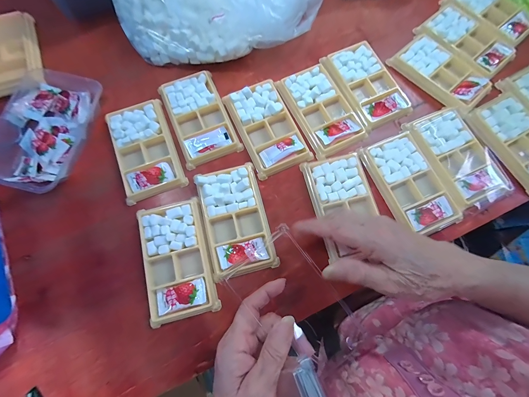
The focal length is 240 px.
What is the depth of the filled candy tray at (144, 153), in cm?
32.2
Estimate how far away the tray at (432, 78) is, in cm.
35.4
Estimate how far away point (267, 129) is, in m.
0.326
